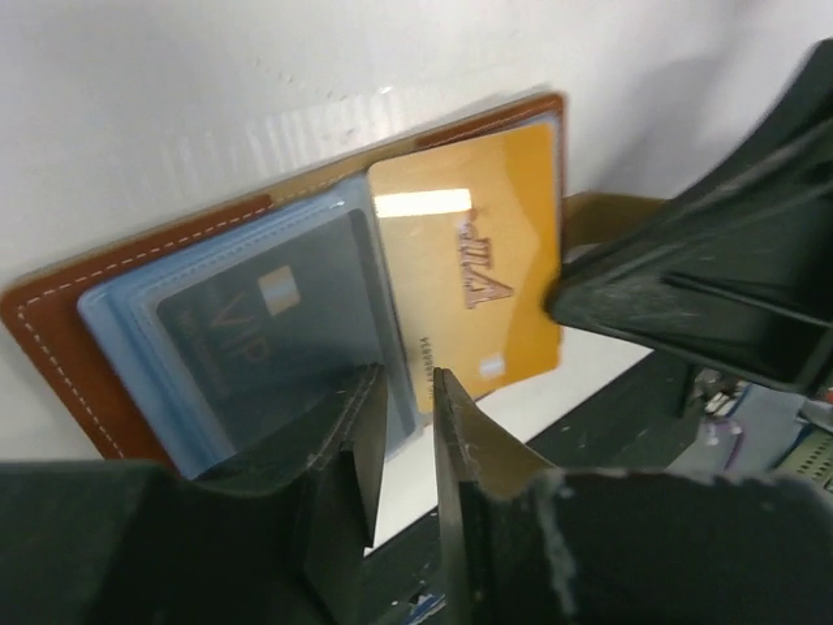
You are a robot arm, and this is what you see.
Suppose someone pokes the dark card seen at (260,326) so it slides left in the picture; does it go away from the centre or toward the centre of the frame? Away from the centre
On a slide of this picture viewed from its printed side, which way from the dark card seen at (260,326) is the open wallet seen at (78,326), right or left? Left
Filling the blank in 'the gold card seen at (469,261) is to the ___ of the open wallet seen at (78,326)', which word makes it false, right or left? Left
